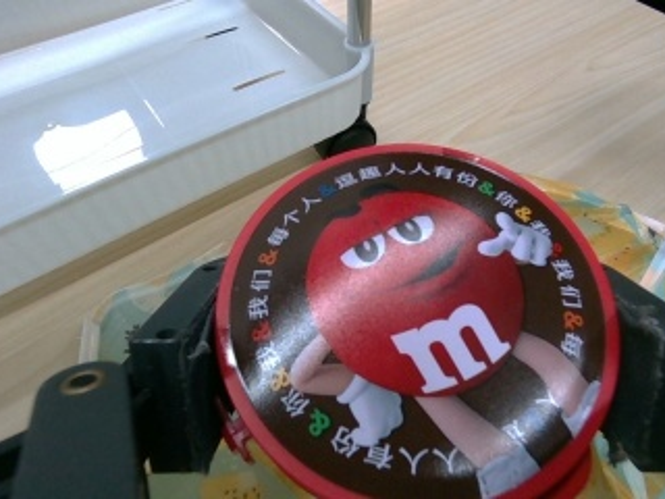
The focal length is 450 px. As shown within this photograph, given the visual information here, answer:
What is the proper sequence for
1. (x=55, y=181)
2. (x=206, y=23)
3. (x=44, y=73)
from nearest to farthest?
(x=55, y=181) → (x=44, y=73) → (x=206, y=23)

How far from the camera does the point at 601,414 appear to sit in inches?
2.57

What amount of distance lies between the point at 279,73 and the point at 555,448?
27.1cm

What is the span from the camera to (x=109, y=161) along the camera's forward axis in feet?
0.813

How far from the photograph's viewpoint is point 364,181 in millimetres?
87

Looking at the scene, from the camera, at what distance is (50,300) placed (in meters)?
0.243

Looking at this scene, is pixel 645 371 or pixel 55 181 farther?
pixel 55 181

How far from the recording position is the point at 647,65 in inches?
14.02

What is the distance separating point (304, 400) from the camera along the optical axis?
0.068 metres

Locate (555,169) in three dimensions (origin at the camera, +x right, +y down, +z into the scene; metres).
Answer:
(0.148, -0.053, 0.289)

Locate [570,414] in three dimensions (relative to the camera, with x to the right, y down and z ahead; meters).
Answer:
(0.036, 0.025, 0.065)

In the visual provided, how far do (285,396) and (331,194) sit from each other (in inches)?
1.49

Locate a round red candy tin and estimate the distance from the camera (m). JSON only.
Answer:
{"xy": [410, 317], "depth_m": 0.074}

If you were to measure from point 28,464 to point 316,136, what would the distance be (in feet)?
0.685

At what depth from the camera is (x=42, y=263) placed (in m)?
0.199

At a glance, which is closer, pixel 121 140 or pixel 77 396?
pixel 77 396

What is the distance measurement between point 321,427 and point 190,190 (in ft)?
0.569

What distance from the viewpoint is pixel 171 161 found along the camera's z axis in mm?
200
